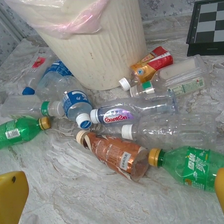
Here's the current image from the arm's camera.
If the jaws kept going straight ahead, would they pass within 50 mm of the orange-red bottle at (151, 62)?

no

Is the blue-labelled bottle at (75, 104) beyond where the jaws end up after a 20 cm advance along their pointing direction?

yes

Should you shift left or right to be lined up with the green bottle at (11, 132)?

Looks like left.

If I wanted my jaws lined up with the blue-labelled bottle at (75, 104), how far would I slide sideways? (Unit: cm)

I'd say 9.7 cm to the left.

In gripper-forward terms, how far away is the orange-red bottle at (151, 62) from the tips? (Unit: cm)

Close to 35.9 cm.

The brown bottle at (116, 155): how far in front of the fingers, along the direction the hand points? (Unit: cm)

18.4 cm from the fingertips.

